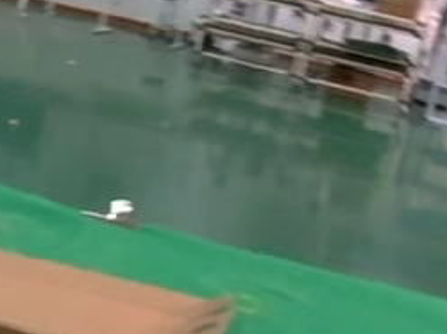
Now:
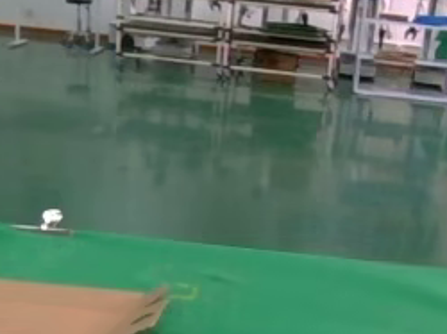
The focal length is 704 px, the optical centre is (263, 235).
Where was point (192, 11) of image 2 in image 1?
[275, 19]
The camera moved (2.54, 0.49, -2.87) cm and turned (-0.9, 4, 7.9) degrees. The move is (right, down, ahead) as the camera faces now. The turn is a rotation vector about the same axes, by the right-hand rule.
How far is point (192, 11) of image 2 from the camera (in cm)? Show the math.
Same point in image 1: (275, 19)
Lens distortion: small
Corrected for the turn = (275, 19) rotated by (0.9, -4, -7.9) degrees = (195, 10)
Parallax in x = 195 - 192 = 3 px, too small to triangulate
Estimated depth: about 567.0 cm
